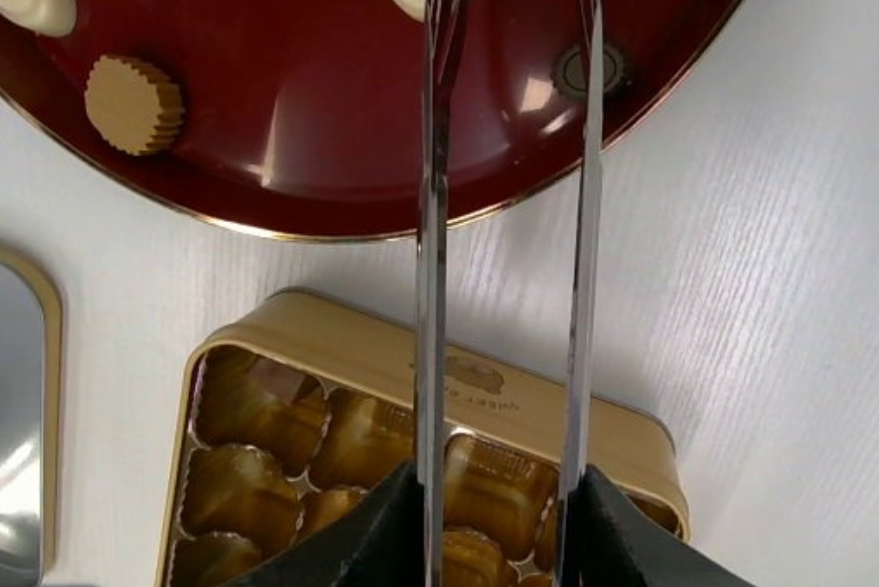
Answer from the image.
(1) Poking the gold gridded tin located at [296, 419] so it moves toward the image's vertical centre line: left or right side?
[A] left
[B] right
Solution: [A]
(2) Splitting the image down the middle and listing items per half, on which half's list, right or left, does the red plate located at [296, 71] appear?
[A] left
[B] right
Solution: [A]
